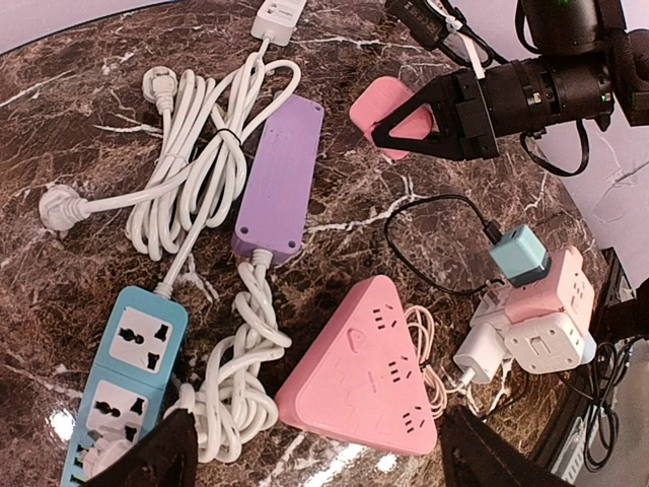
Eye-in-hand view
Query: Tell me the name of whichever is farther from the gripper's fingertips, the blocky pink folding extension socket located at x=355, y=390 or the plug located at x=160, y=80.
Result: The plug.
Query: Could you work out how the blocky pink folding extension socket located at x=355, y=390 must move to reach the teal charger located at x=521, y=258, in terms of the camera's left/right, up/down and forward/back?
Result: Right: 147 mm, up: 85 mm and forward: 41 mm.
